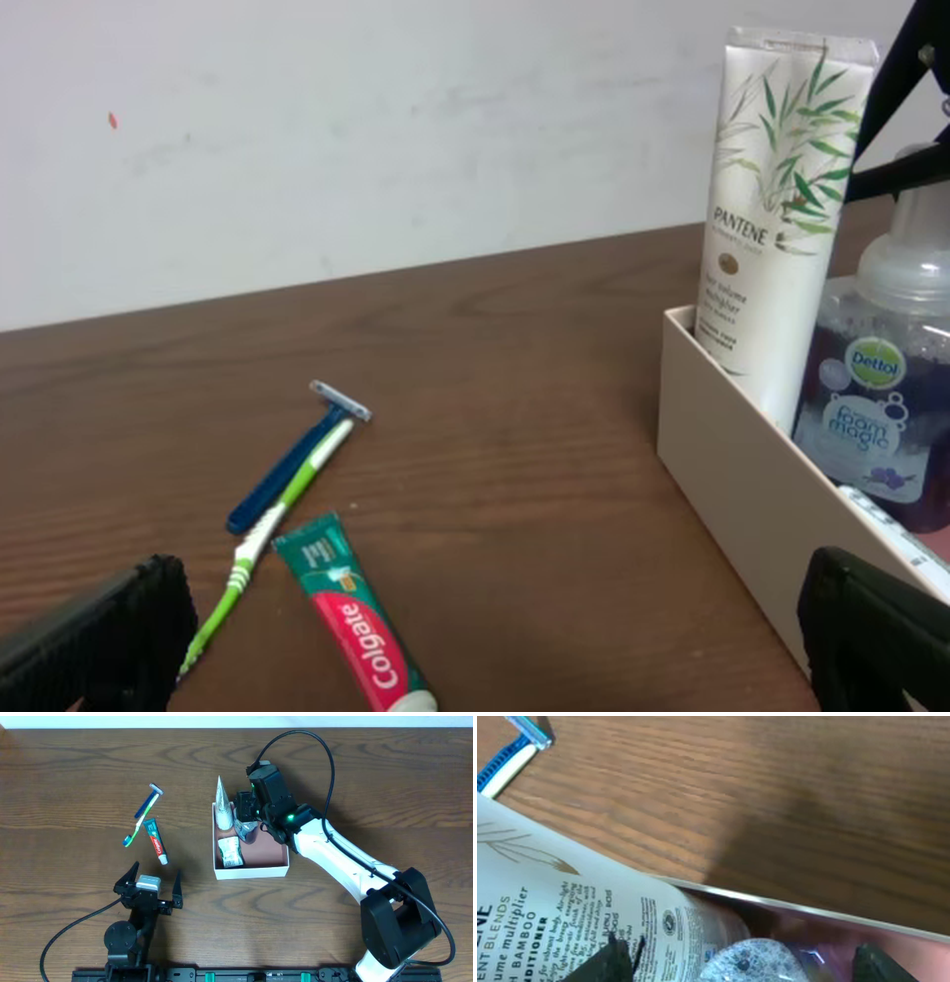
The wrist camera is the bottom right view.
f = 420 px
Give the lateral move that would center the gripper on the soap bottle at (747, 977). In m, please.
0.002 metres right

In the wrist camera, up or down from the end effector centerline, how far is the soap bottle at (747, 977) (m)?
0.029 metres down

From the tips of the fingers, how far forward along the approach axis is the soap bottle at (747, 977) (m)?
0.028 metres

